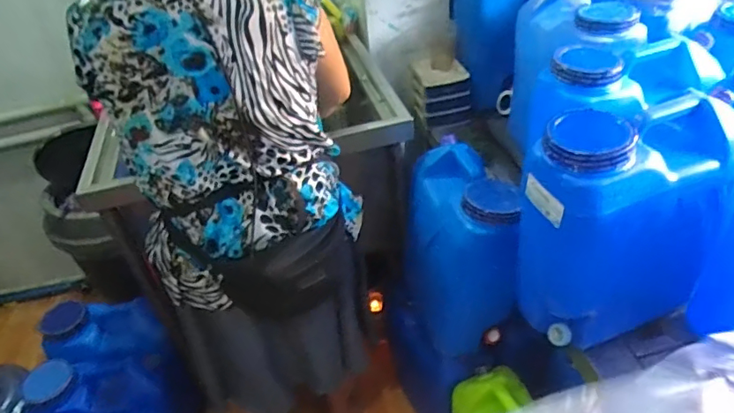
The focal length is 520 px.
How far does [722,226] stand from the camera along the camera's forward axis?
788mm

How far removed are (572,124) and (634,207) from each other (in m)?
0.144

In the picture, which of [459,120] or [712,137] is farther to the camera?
[459,120]

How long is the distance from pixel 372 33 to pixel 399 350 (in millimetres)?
890

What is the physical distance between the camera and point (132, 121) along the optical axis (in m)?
0.817

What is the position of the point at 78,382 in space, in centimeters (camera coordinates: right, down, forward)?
(-71.1, 43.3, 128.3)

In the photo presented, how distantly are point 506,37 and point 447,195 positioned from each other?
618 mm

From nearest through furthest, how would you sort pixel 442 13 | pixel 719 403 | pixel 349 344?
pixel 719 403 → pixel 349 344 → pixel 442 13

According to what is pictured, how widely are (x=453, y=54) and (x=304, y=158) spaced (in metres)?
0.765

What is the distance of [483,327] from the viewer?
46.75 inches

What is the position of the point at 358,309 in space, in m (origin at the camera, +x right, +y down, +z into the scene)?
(-0.020, 0.244, 1.238)

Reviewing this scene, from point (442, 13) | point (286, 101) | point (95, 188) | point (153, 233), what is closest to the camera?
point (286, 101)

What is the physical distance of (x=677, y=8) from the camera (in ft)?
3.641

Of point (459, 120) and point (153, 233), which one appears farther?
point (459, 120)

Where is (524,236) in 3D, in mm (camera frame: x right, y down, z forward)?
(269, 52, 891)

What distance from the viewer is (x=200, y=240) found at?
3.007ft

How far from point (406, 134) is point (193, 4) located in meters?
0.540

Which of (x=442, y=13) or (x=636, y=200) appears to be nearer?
(x=636, y=200)

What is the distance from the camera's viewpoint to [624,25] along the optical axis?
1002 millimetres

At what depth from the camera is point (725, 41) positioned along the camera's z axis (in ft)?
3.083

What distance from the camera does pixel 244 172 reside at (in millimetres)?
869

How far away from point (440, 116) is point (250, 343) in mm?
836

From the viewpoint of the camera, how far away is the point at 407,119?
1.141 metres
